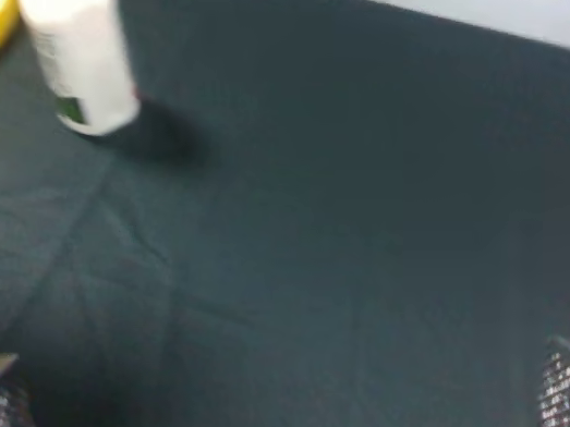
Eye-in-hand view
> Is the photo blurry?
Yes, the photo looks blurry.
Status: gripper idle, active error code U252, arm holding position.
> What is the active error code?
U252
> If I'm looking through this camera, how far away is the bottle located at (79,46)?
I'd estimate 416 mm.
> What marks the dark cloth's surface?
Creases and wrinkles
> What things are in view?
White container, dark cloth, partial yellow object, gripper tips
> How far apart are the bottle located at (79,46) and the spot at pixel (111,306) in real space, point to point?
Around 165 mm, point to point.
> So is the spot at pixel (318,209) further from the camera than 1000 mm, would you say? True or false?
False
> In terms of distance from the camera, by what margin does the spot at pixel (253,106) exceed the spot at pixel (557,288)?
Roughly 70 mm.
